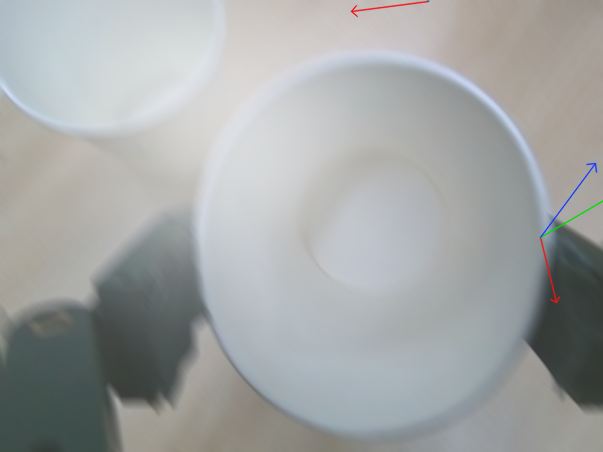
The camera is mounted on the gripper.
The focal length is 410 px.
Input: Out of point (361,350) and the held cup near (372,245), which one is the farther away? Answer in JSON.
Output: {"estimate": "held cup near (372,245)"}
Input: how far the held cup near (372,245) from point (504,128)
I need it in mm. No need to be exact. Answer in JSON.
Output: {"estimate_mm": 58}
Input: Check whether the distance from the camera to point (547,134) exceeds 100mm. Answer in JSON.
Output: {"estimate": true}
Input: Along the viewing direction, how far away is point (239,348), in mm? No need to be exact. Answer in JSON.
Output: {"estimate_mm": 84}
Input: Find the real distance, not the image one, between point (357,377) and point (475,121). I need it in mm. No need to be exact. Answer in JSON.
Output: {"estimate_mm": 61}
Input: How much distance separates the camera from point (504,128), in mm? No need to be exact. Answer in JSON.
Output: {"estimate_mm": 80}
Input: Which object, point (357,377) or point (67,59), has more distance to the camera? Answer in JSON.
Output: {"estimate": "point (67,59)"}
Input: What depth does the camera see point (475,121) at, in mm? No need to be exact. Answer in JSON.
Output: {"estimate_mm": 85}
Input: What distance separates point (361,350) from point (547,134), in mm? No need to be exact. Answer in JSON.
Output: {"estimate_mm": 178}
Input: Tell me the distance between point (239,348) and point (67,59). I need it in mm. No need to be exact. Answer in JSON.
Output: {"estimate_mm": 140}
